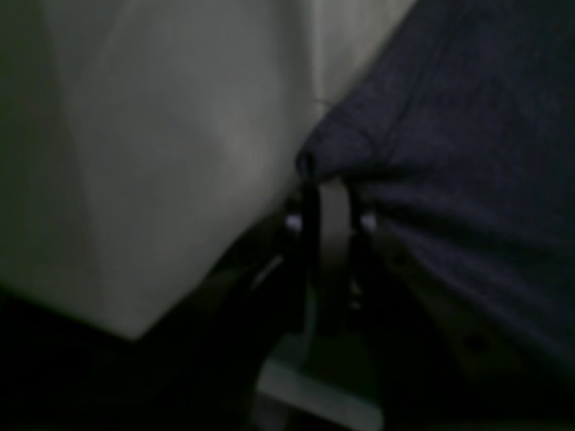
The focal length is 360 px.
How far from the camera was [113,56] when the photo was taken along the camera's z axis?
214 mm

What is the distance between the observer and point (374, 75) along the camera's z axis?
8.53 inches

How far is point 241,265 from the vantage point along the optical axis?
0.082m

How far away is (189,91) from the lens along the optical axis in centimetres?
21.6

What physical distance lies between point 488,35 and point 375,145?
108 mm

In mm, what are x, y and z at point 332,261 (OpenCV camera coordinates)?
(13, 13, 101)

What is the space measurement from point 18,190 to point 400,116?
0.702 feet

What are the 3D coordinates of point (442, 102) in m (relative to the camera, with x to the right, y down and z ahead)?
(0.095, -0.069, 0.215)

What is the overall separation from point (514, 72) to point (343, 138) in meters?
0.122

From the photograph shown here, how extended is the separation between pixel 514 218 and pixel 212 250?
0.592 feet

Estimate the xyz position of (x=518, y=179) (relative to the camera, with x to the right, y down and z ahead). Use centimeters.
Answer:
(14.3, -2.3, 21.3)

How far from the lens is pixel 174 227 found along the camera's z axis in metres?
0.210

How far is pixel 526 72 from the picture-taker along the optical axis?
0.722 ft

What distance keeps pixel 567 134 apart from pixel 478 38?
0.084m

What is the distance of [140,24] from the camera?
21.7cm

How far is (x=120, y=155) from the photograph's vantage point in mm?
211

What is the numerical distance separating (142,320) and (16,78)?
0.148 meters

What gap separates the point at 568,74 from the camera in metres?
0.220
